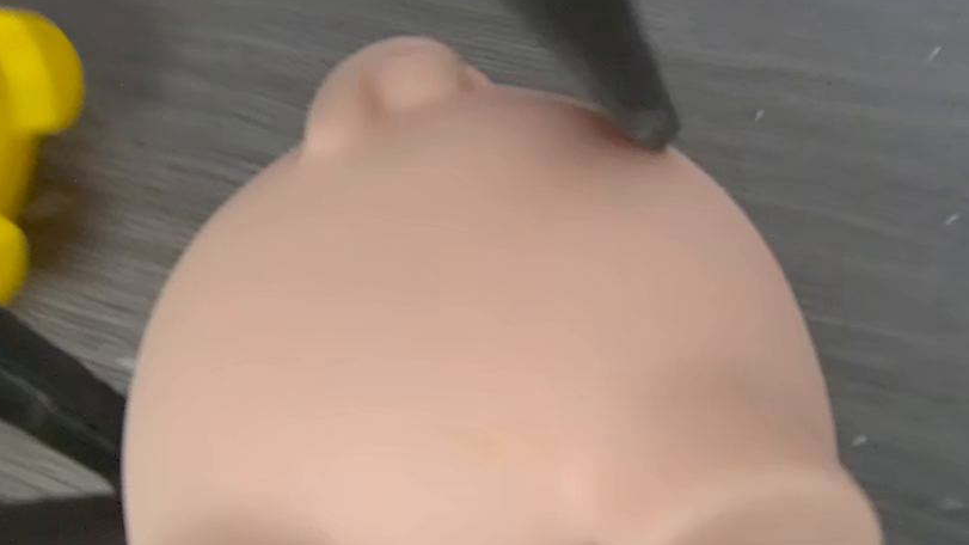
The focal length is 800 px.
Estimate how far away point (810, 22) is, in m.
0.227
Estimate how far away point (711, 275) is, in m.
0.093
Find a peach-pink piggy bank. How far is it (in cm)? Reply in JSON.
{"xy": [477, 390], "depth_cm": 8.0}
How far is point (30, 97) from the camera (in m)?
0.203
